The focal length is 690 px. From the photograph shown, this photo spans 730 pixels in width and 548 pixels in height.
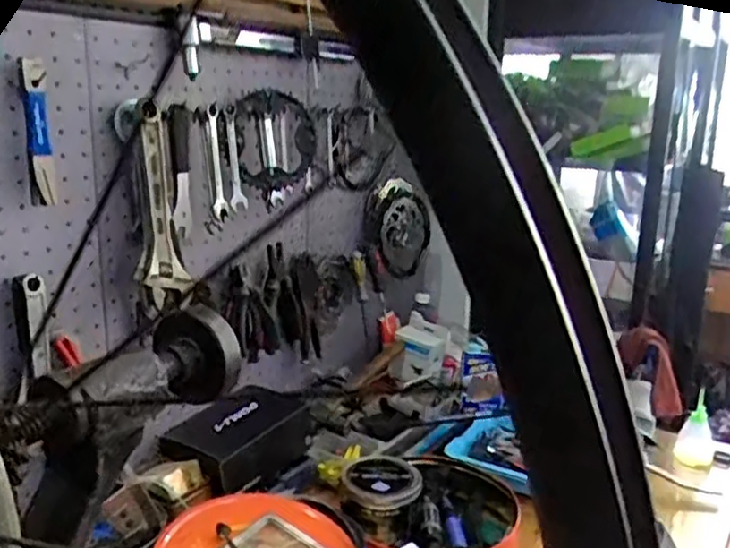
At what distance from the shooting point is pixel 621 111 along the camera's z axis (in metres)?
1.117

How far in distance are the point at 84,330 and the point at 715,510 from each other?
43.19 inches

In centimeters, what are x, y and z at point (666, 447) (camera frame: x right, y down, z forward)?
(62.6, 36.0, 144.1)

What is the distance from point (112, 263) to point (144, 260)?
0.310 feet

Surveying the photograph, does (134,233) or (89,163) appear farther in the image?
(134,233)

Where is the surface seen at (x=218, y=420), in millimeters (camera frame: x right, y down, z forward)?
(-238, 238, 1127)

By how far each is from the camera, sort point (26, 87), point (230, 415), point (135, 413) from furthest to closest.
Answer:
point (230, 415) → point (26, 87) → point (135, 413)

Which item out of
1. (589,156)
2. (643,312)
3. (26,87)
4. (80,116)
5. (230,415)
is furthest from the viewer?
(643,312)

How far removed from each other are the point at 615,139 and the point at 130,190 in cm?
86.4

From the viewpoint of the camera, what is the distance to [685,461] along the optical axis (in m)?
1.349

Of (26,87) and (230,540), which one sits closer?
(26,87)

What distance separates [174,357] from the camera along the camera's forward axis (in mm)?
400

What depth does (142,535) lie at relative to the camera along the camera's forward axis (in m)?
0.949

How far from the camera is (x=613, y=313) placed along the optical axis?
5.528 feet

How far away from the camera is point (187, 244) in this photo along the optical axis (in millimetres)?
1047

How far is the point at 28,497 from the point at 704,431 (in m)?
1.322

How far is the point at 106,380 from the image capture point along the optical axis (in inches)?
13.82

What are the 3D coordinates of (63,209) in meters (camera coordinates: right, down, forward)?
(-0.394, -0.085, 0.907)

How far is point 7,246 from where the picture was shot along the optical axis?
0.853 meters

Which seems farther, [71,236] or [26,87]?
[71,236]

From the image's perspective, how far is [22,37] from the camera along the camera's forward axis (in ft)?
2.757

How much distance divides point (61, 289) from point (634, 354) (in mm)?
1066

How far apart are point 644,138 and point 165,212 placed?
0.878 metres
